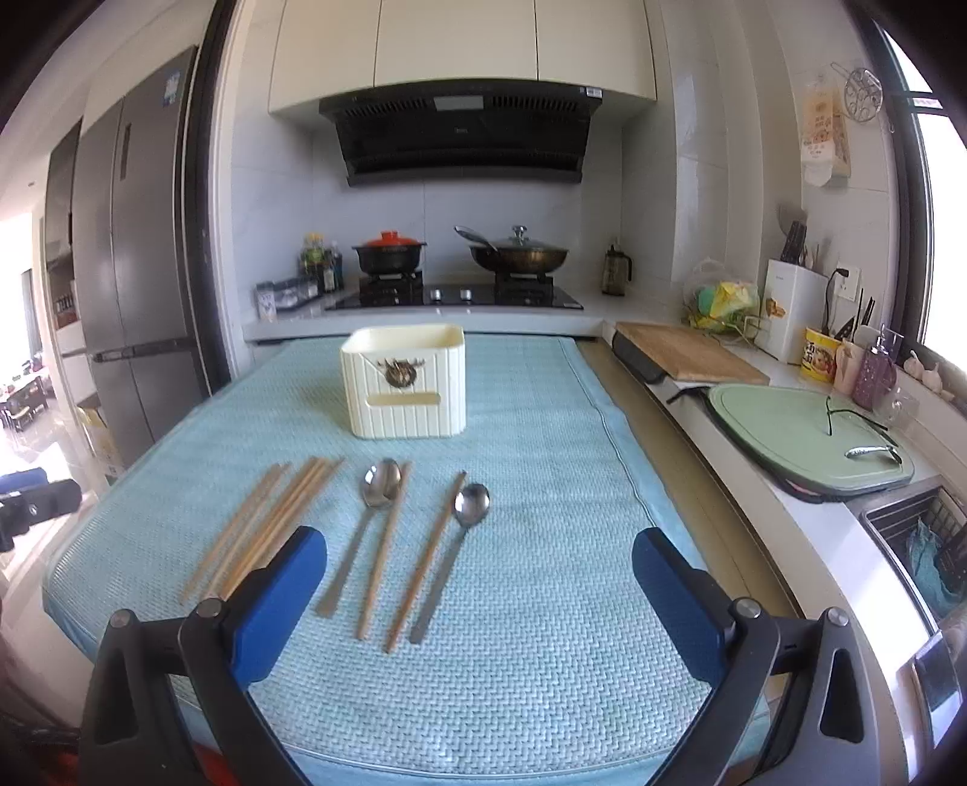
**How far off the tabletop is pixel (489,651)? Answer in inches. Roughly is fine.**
0 in

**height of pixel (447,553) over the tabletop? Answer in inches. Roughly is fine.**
0 in

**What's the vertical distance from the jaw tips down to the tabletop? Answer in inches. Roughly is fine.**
7 in

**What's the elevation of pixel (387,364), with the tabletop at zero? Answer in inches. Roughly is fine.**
4 in

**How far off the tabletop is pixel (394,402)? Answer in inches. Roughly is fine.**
2 in

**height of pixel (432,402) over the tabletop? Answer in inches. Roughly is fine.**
2 in

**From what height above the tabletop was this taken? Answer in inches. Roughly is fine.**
10 in

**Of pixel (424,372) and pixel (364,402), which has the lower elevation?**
Pixel (364,402)

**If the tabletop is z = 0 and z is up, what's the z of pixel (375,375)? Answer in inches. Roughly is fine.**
4 in

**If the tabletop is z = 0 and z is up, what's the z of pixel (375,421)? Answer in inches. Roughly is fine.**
1 in

